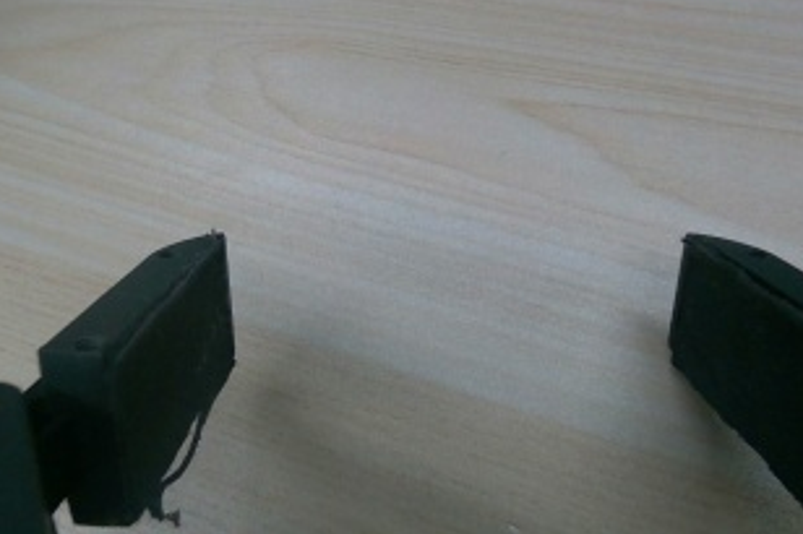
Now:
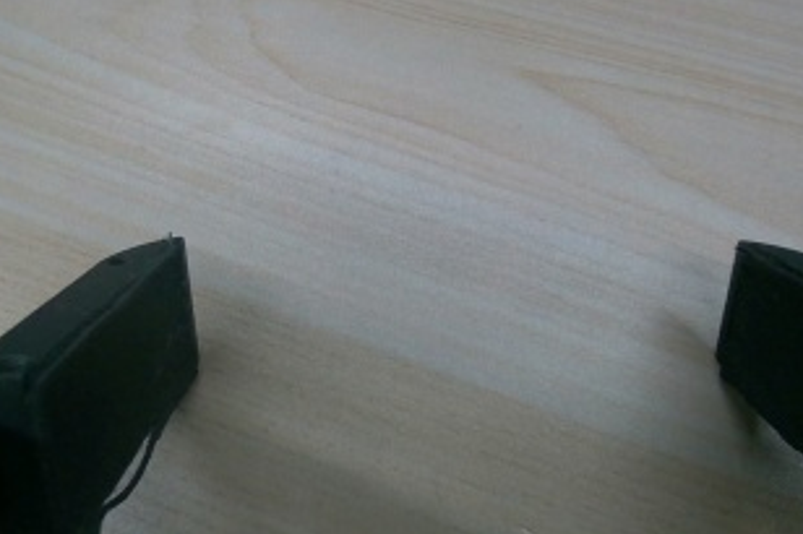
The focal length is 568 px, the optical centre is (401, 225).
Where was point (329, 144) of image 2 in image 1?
[330, 180]
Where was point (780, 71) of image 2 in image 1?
[758, 81]
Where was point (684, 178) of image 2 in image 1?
[663, 189]
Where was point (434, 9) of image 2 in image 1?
[424, 51]
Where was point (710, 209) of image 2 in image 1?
[690, 217]
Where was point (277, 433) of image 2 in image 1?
[284, 442]
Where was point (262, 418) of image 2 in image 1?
[271, 429]
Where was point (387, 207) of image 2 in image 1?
[382, 233]
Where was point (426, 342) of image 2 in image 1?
[418, 355]
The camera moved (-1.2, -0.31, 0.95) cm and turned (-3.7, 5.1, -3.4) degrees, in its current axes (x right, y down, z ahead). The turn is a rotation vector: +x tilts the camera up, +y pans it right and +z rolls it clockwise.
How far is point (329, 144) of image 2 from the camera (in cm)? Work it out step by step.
In image 1: (330, 180)
Lens distortion: small
Without the rotation = (330, 180) rotated by (3.7, -5.1, 3.4) degrees = (281, 136)
Shift in x = 281 − 329 = -48 px
Pixels from centre = 281 − 401 = -120 px
Depth = (focal length × move right − pixels from centre × move ahead) ÷ shift = (568 × (-1.2) − (-120) × 0.95) ÷ (-48) = (-681.6 − (-114)) ÷ (-48) = -567.6 ÷ (-48) = 11.8 cm
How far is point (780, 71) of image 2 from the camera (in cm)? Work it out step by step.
In image 1: (758, 81)
Lens distortion: small
Without the rotation = (758, 81) rotated by (3.7, -5.1, 3.4) degrees = (705, 69)
Shift in x = 705 − 780 = -75 px
Pixels from centre = 705 − 401 = 304 px
Depth = (focal length × move right − pixels from centre × move ahead) ÷ shift = (568 × (-1.2) − 304 × 0.95) ÷ (-75) = (-681.6 − 288.8) ÷ (-75) = -970.4 ÷ (-75) = 12.9 cm
